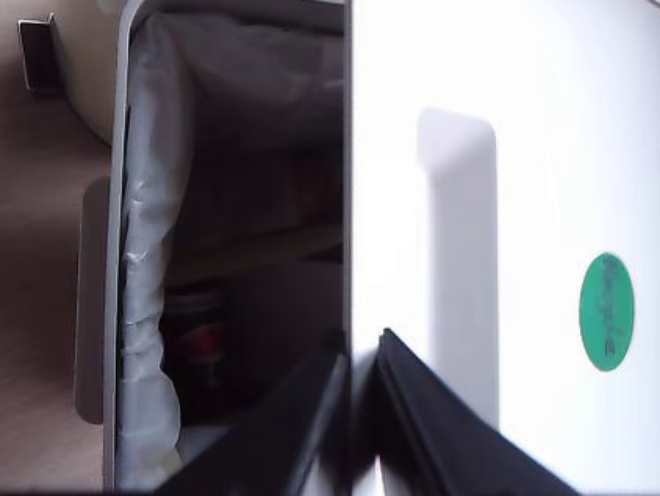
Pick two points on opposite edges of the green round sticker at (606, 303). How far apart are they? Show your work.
Actual size ≈ 3.4 cm
Endpoints: (606, 254), (606, 371)
Size in the image = 371 − 254 = 117 px
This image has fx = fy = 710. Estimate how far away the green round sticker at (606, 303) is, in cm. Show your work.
Depth = focal length × actual size ÷ size in the image = 710 × 3.4 ÷ 117 = 20.6 cm
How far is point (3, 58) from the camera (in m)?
0.866
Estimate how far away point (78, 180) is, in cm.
89.2
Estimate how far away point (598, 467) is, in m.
0.207
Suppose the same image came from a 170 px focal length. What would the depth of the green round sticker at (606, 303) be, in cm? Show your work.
Depth = focal length × actual size ÷ size in the image = 170 × 3.4 ÷ 117 = 4.9 cm
